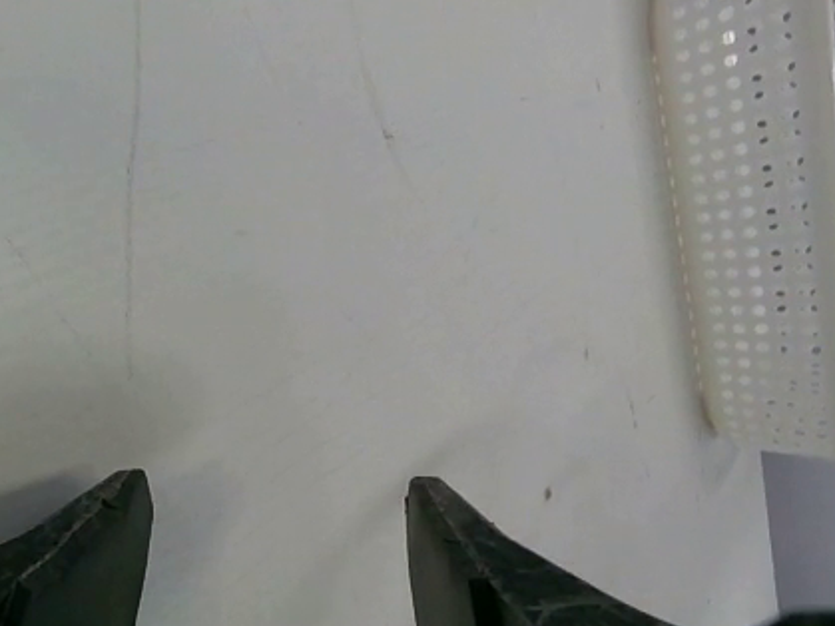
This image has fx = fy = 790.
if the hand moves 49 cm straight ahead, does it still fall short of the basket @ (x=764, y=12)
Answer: no
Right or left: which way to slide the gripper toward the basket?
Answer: right
